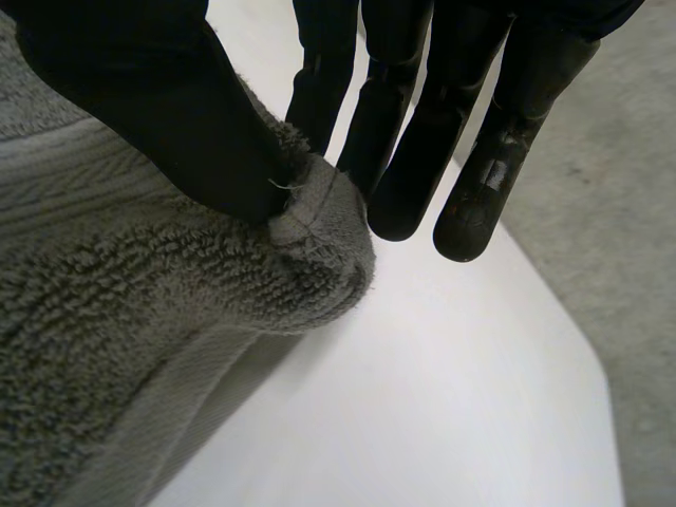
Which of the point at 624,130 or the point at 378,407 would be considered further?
the point at 624,130

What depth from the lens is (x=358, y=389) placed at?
0.196 metres

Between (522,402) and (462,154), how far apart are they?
0.343 metres

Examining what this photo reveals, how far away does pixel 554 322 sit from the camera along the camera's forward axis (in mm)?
484

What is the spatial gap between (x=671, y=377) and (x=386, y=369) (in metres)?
0.512

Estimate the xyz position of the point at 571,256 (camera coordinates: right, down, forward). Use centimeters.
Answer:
(30.6, 0.8, 53.2)

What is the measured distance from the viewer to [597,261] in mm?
520

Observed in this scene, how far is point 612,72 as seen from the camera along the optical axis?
1.488ft

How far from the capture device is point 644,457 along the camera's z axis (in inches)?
22.35

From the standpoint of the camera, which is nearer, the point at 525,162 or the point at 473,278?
the point at 473,278

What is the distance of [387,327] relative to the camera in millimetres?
236

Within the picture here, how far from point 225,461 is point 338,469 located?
5.1 centimetres

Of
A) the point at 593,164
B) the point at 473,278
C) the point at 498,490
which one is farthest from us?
the point at 593,164

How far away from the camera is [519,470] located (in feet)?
0.867

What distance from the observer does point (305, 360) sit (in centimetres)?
18.4

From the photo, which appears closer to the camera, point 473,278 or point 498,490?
point 498,490

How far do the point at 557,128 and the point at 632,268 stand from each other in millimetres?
195

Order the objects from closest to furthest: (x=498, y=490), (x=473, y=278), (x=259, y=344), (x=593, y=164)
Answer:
(x=259, y=344)
(x=498, y=490)
(x=473, y=278)
(x=593, y=164)

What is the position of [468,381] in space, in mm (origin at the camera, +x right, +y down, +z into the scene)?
(87, 86, 270)

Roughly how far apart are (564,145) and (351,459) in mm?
472

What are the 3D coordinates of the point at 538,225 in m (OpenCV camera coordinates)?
(0.265, -0.032, 0.539)

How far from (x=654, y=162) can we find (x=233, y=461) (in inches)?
21.06

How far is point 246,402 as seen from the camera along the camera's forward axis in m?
0.156
